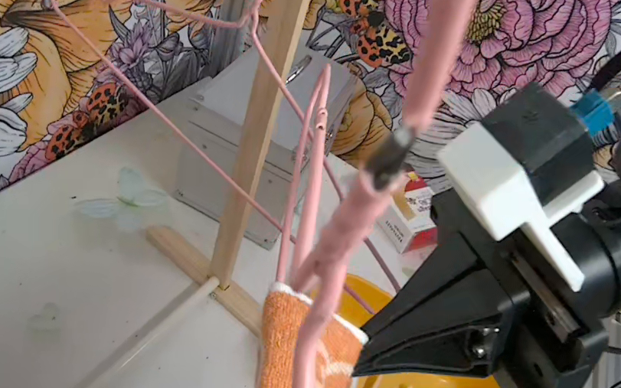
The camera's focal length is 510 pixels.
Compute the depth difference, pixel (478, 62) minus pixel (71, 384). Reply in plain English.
Something like 26.9 centimeters.
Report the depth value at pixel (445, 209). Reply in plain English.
Depth: 26.8 centimeters.
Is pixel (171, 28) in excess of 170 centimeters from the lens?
No.
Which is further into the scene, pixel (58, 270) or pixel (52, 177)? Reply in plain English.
Pixel (52, 177) lies farther out.
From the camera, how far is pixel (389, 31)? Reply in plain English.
Roughly 82.6 centimeters.
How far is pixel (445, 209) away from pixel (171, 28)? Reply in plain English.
About 66.9 centimeters, straight-line.
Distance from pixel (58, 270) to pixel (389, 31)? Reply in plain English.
My estimate is 57.8 centimeters.
